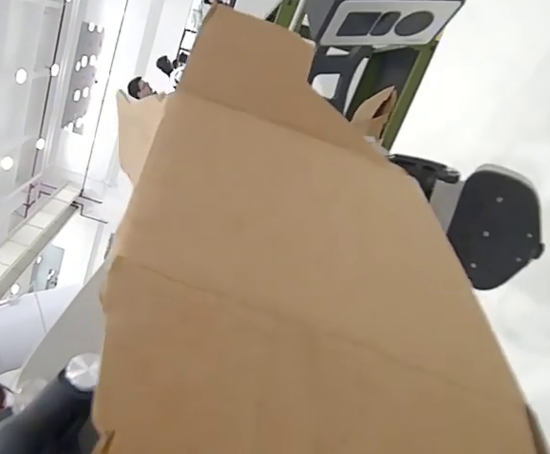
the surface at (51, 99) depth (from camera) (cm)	664.8
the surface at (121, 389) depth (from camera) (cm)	6.4
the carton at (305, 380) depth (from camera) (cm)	7.7
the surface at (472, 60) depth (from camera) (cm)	56.3
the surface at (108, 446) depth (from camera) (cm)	5.9
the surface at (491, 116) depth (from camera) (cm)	50.5
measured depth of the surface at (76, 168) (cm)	676.5
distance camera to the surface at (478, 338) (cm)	9.4
